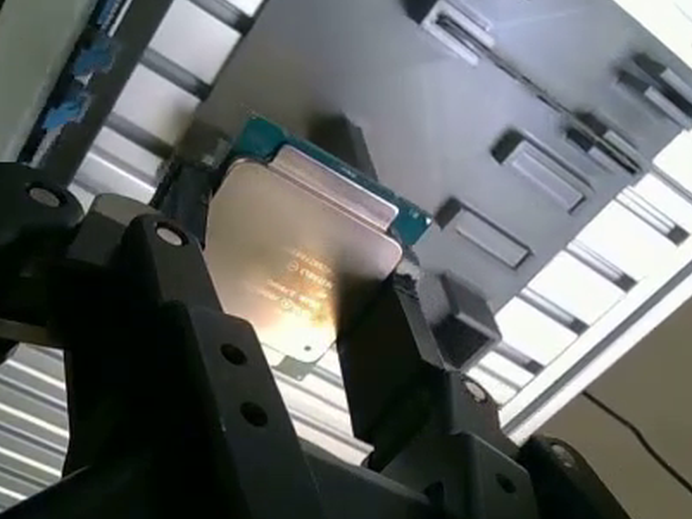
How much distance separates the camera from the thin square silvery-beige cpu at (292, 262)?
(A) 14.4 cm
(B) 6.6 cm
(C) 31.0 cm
A
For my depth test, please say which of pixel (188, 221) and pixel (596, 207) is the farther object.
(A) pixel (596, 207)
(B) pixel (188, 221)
A
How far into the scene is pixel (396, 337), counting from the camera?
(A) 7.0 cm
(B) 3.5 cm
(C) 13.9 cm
C
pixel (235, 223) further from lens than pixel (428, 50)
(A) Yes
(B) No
B
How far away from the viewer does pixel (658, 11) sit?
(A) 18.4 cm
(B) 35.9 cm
B
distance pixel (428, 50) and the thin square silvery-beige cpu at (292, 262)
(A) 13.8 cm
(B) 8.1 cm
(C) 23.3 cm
C
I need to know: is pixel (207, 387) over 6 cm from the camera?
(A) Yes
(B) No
A
